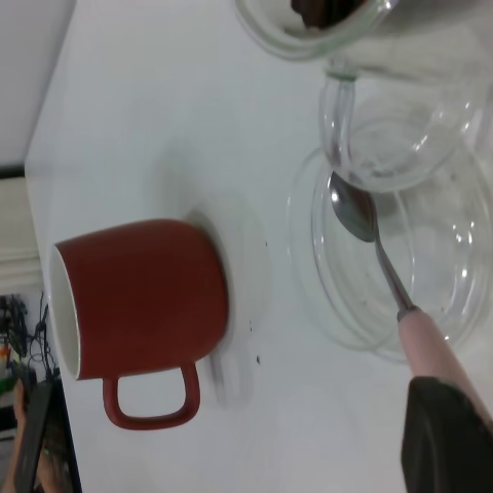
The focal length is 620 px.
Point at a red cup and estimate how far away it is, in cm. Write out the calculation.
Position in the image: (140, 303)
Edges: (127, 225), (158, 428)
Span in pixels = sqrt((158 - 127)^2 + (428 - 225)^2) = 205 px
Physical span: about 12.0 cm
Distance from the camera = focal length * physical span / span in pixels = 620 * 12.0 / 205 = 36.3 cm
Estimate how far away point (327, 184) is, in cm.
25.7
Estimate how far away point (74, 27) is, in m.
0.576
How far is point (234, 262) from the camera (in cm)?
34.4
